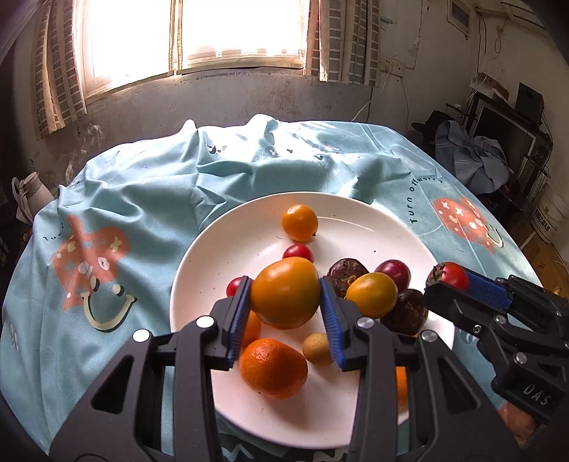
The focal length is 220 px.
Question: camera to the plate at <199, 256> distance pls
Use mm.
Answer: Roughly 188 millimetres.

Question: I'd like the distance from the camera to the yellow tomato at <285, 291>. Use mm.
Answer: Roughly 102 millimetres.

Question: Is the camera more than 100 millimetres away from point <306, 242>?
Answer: Yes.

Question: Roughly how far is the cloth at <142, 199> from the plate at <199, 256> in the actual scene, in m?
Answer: Roughly 0.13 metres.

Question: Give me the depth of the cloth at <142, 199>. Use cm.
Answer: Roughly 24 centimetres.

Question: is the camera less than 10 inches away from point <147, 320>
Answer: Yes.

